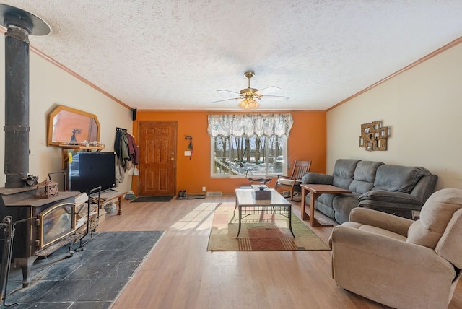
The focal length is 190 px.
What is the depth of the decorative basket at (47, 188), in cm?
197.9
